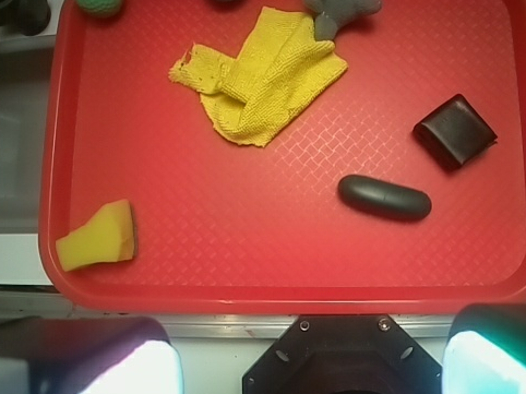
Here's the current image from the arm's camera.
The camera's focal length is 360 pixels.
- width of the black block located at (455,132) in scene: 0.045 m
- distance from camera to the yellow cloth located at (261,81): 0.286 m
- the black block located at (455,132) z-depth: 0.278 m
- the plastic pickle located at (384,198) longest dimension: 0.077 m
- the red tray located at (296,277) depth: 0.295 m
